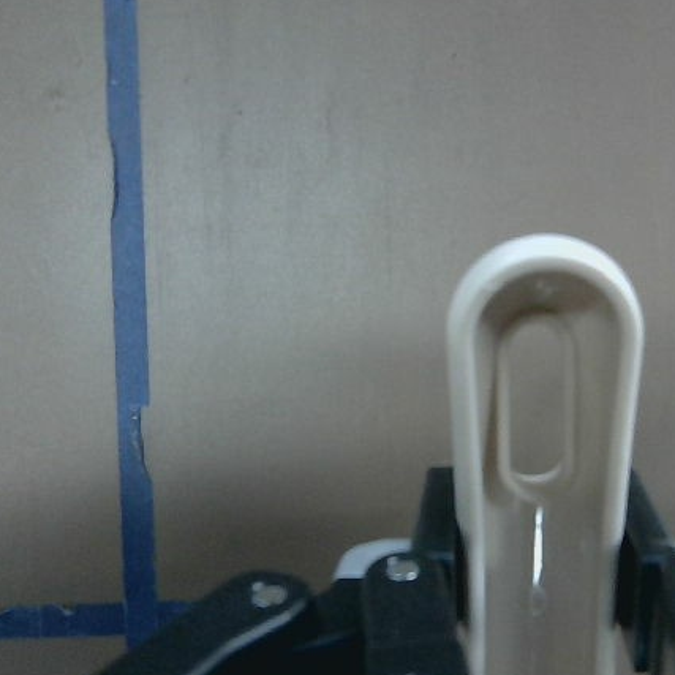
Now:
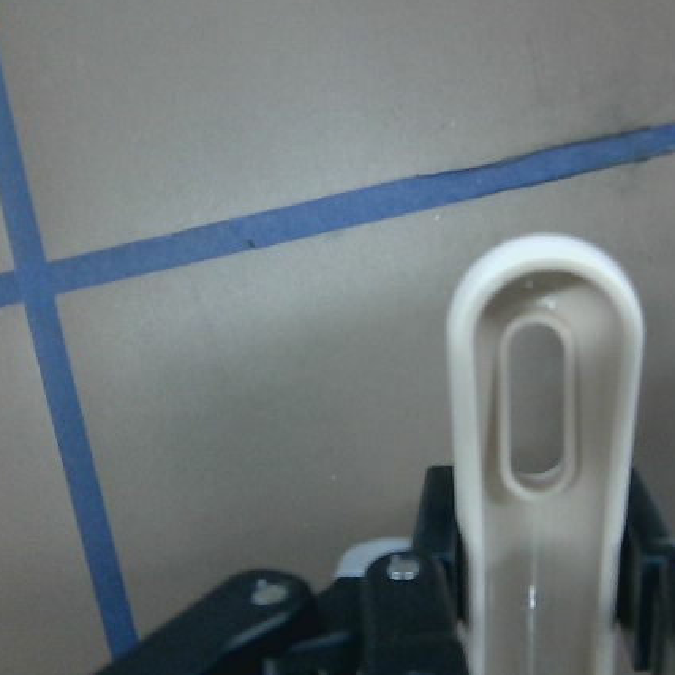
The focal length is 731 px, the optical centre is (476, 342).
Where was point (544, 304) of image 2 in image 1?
moved
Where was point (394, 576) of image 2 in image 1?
on the gripper
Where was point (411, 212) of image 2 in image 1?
out of view
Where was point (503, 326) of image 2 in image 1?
moved
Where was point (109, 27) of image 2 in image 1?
out of view
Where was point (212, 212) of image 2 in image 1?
out of view
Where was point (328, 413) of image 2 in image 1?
out of view
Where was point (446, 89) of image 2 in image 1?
out of view
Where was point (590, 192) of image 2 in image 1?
out of view
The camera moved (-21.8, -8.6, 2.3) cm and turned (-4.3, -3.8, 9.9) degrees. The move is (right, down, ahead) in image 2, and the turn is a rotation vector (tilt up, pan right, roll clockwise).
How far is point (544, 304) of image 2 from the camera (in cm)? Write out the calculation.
Same point in image 1: it moved, so can't triangulate
Estimated depth ≈ 13.8 cm
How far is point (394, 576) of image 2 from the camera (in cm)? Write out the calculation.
Same point in image 1: it moves with the camera, so can't triangulate
Estimated depth ≈ 10.6 cm
